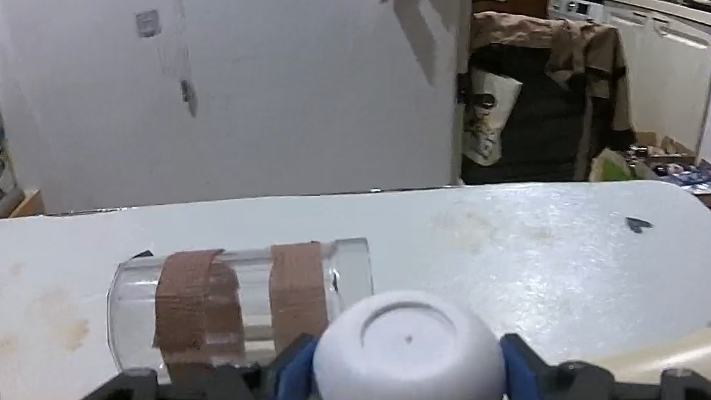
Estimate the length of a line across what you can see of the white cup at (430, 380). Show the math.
True size: about 4.8 cm
Endpoints: (314, 382), (505, 380)
Size in pixels = sqrt((505 - 314)^2 + (382 - 380)^2) = 191 px
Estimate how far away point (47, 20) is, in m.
0.769
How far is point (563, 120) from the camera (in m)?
1.136
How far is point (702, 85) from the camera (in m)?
1.526
